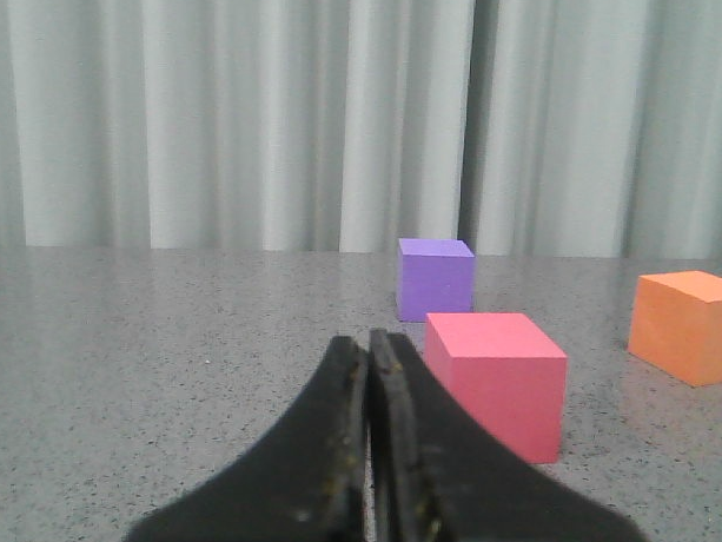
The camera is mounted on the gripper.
Looking at this photo, what's the depth of the spot at pixel (116,28)?
Options: 105 centimetres | 169 centimetres | 65 centimetres
65 centimetres

Distance of the spot at pixel (583,172) from the lens?
Options: 73 centimetres | 148 centimetres
73 centimetres

What distance is the spot at pixel (319,496) from the camera at?
Options: 6 centimetres | 4 centimetres
6 centimetres

